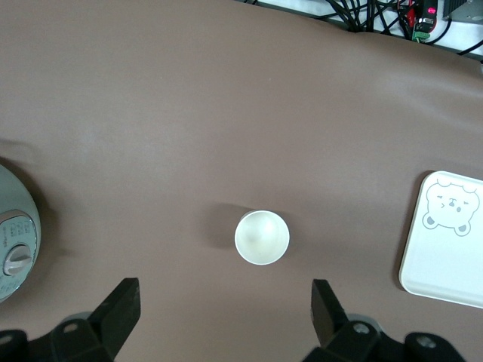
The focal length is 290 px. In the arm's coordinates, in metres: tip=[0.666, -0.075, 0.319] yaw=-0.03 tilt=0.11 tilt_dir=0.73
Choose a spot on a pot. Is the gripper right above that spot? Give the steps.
Pot: pixel (262, 238)
Spot straight below the gripper: (222, 220)
Gap right in the image ~ 0.065 m
Gap up in the image ~ -0.032 m
Image right, in the arm's axes = (cos(yaw), sin(yaw)) = (cos(-0.03), sin(-0.03)) = (1.000, -0.030)
Image up, in the arm's axes = (-sin(yaw), cos(yaw)) = (0.030, 1.000)
Move = gap right * image right + gap up * image up = 0.065 * (1.000, -0.030) + (-0.032) * (0.030, 1.000) = (0.064, -0.034) m
Target = tip + move = (0.666, -0.075) + (0.064, -0.034) = (0.730, -0.109) m
Length of the move = sqrt(0.064**2 + (-0.034)**2) = 0.072 m
Lined up (within 0.02 m)? 0.072 >= 0.02, so no
